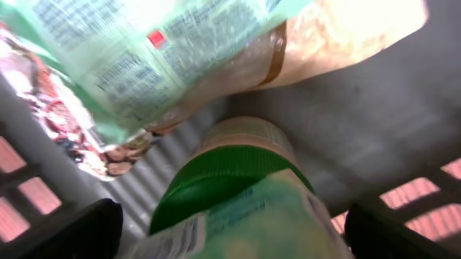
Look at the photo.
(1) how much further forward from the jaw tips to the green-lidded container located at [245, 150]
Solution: about 10 millimeters
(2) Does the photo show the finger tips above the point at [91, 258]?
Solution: yes
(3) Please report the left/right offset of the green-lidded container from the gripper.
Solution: right 7 millimeters
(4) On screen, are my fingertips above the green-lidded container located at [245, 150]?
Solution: no
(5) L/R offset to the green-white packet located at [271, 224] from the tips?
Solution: right 11 millimeters
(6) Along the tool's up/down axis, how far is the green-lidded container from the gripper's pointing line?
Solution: up 24 millimeters
